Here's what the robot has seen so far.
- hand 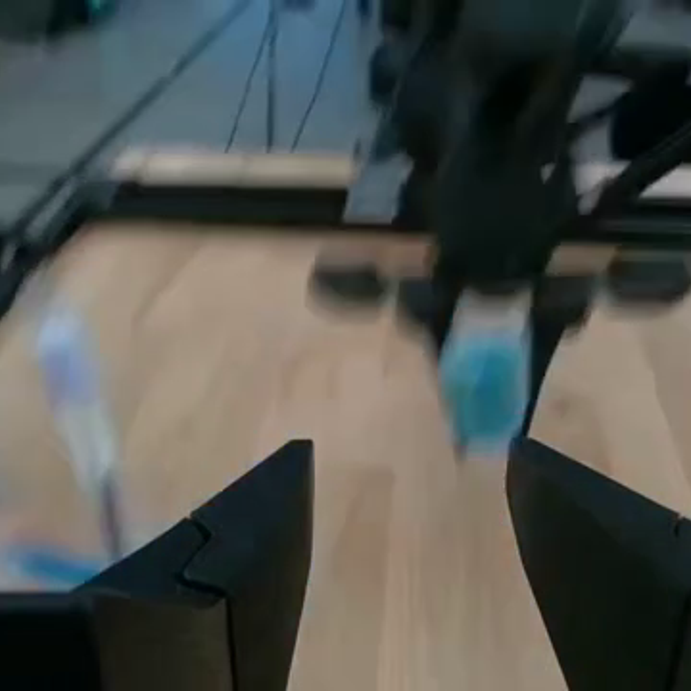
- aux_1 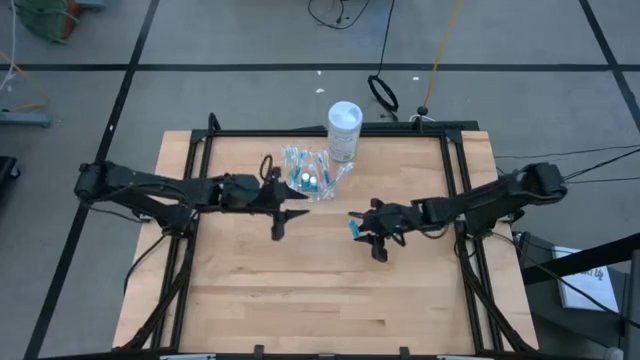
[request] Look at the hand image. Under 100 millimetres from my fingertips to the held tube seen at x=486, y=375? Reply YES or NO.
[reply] NO
